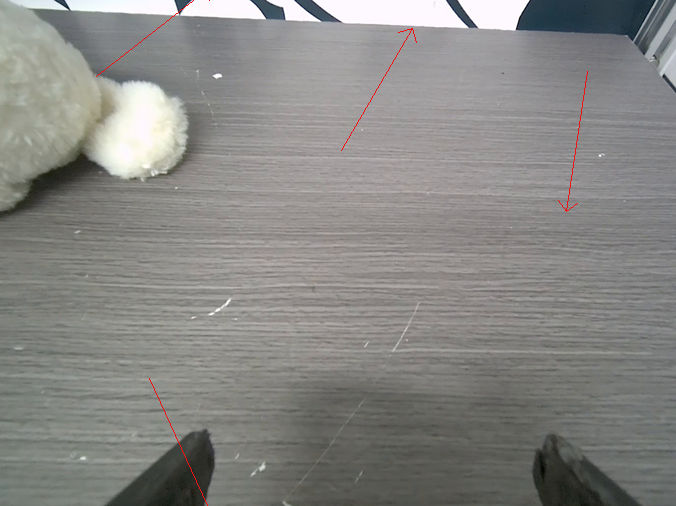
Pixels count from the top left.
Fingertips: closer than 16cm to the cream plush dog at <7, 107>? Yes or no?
no
